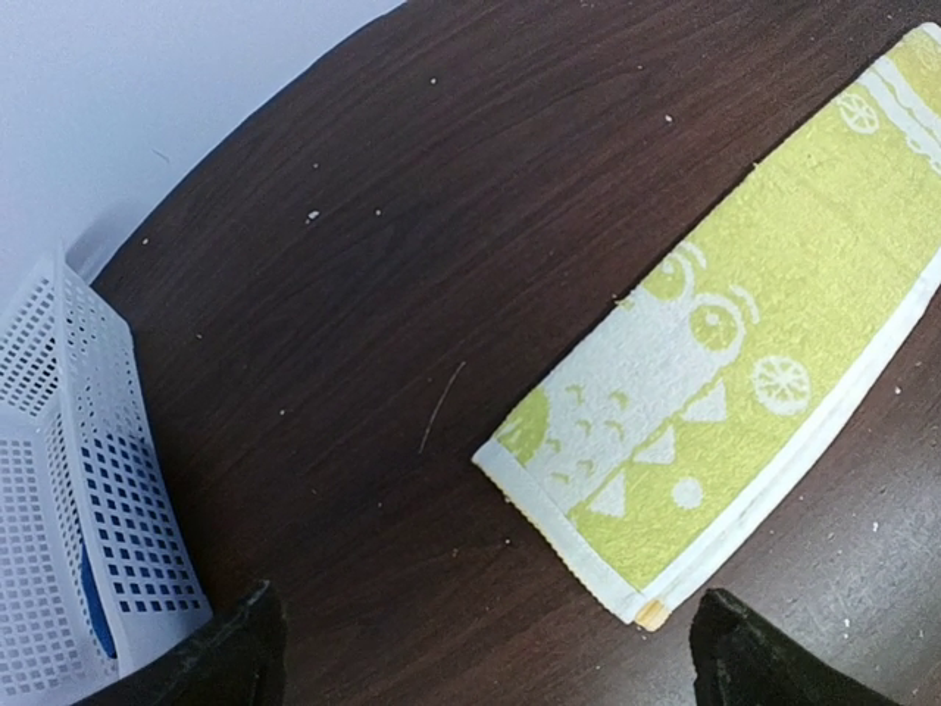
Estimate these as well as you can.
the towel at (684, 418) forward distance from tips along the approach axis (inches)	5.3
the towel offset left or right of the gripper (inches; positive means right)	3.7
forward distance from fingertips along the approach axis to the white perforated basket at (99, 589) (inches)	2.0
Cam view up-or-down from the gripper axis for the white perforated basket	down
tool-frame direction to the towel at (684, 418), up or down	down
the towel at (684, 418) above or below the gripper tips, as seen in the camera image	above
